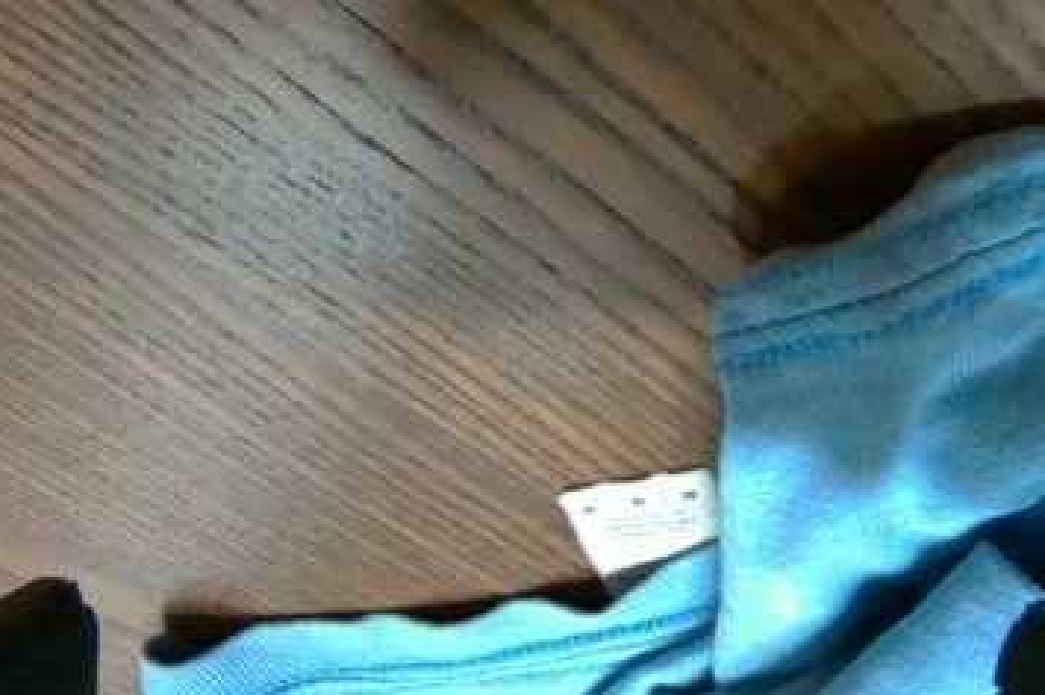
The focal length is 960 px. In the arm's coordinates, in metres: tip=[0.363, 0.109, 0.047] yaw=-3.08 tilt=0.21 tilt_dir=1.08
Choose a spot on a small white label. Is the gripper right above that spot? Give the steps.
Small white label: pixel (637, 522)
Going straight down, the gripper lands at: (591, 311)
Offset right in the image ≈ 0.009 m
Offset up in the image ≈ -0.045 m
Image right, in the arm's axes = (cos(yaw), sin(yaw)) = (cos(-3.08), sin(-3.08)) = (-0.998, -0.062)
Image up, in the arm's axes = (-sin(yaw), cos(yaw)) = (0.062, -0.998)
Move = offset right × image right + offset up × image up = 0.009 × (-0.998, -0.062) + (-0.045) × (0.062, -0.998) = (-0.012, 0.044) m
Target = tip + move = (0.363, 0.109) + (-0.012, 0.044) = (0.351, 0.153) m
Length of the move = √((-0.012)² + 0.044²) = 0.046 m
Lined up (within 0.02 m)? 0.046 ≥ 0.02, so no
